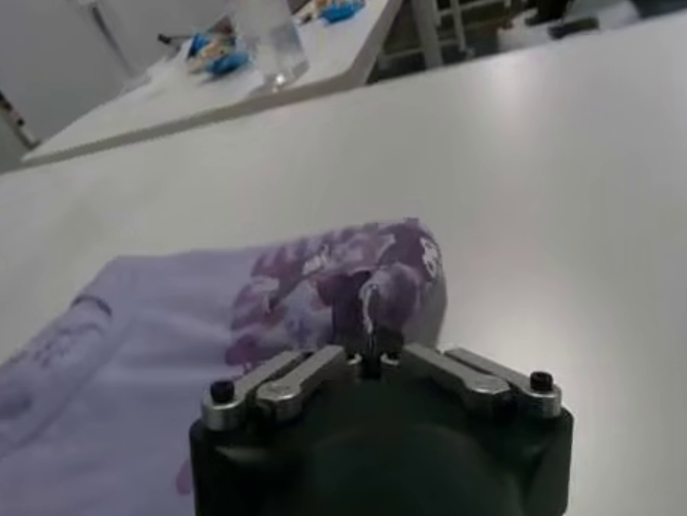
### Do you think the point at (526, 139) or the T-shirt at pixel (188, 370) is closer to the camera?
The T-shirt at pixel (188, 370)

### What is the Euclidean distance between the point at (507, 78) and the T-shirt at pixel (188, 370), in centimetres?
Roughly 38.6 centimetres

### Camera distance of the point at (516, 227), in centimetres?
Roughly 29.7 centimetres

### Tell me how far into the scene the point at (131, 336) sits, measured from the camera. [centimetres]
Roughly 32.9 centimetres

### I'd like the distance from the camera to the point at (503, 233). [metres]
Roughly 0.298 metres

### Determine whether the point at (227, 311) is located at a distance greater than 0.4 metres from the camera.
Nope

